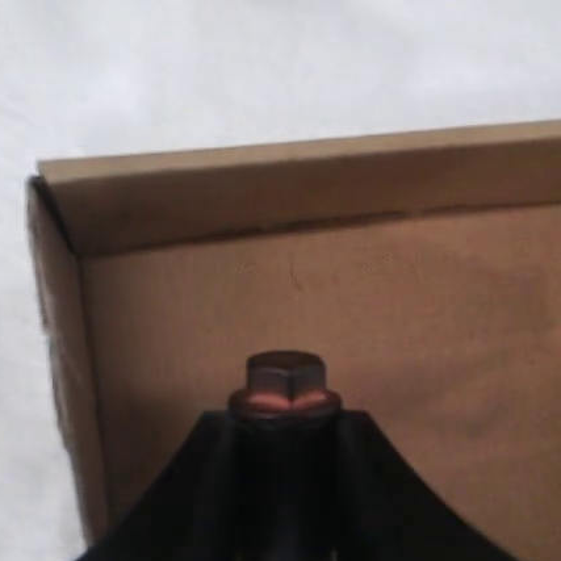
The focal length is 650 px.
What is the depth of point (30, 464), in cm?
15.4
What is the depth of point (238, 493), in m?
0.110
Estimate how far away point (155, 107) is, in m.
0.173
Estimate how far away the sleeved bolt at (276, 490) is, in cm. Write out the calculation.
Physical size ≈ 1.5 cm
Endpoints: (242, 490), (334, 490)
Size in the image = 334 - 242 = 92 px
Distance = focal length · physical size / size in the image = 650 · 1.5 / 92 = 10.6 cm
